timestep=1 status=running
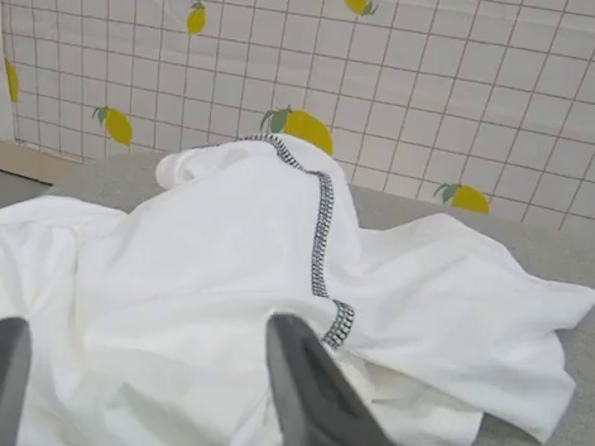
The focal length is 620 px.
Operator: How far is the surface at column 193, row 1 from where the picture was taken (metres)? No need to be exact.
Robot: Roughly 0.99m.
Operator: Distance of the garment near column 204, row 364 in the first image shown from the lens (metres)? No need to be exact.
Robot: Roughly 0.24m.
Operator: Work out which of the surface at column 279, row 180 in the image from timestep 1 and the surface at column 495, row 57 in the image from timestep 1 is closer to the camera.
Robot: The surface at column 279, row 180 in the image from timestep 1.
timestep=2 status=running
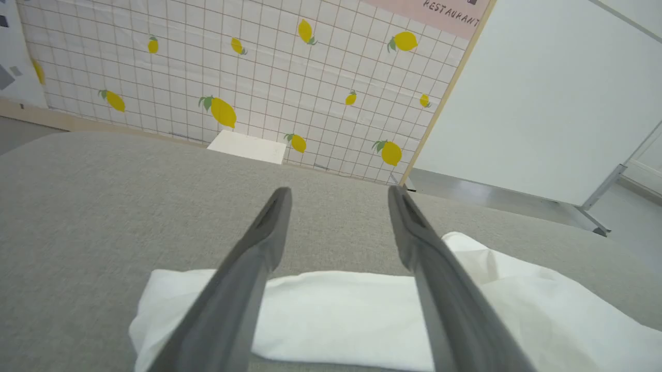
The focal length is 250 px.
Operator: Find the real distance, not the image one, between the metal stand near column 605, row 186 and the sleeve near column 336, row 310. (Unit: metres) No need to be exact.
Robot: Roughly 1.76m.
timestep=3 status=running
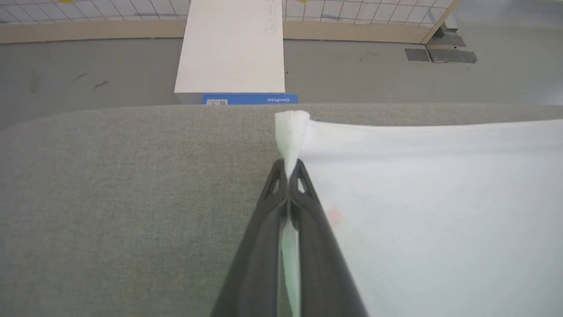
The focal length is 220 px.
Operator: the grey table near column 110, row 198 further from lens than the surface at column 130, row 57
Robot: No.
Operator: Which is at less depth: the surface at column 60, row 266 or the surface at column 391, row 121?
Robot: The surface at column 60, row 266.
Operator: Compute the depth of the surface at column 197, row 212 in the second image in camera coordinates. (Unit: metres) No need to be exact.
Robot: Roughly 0.26m.
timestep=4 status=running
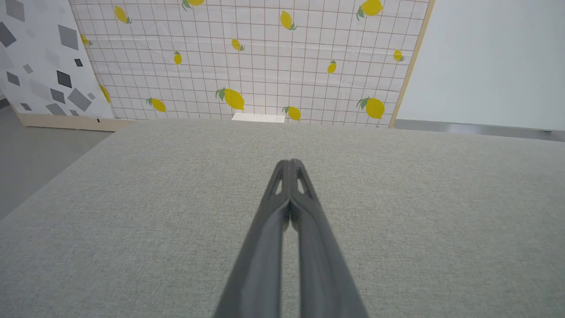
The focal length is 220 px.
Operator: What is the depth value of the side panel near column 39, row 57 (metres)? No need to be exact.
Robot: Roughly 0.84m.
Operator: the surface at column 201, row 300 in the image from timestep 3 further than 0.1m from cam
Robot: Yes.
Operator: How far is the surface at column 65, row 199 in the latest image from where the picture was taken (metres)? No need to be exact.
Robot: Roughly 0.25m.
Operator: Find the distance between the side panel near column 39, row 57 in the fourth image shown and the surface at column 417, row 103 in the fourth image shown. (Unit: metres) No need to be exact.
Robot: Roughly 1.70m.
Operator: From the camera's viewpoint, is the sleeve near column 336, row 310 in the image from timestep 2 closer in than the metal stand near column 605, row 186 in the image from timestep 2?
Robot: Yes.
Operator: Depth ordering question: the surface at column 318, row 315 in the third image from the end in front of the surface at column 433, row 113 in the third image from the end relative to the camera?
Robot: Yes.
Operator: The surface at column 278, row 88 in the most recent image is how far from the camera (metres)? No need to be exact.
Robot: Roughly 0.88m.
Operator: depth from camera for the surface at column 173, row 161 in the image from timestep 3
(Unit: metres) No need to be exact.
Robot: Roughly 0.16m.
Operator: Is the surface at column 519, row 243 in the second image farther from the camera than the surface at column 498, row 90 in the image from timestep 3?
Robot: No.
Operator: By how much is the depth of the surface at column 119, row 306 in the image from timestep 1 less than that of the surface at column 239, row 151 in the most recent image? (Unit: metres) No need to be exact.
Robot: 0.08m.
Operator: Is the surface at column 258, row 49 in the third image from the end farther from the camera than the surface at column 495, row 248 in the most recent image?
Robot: Yes.
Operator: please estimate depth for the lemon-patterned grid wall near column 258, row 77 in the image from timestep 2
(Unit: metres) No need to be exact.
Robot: Roughly 0.77m.
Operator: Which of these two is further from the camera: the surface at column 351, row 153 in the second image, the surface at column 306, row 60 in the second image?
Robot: The surface at column 351, row 153 in the second image.
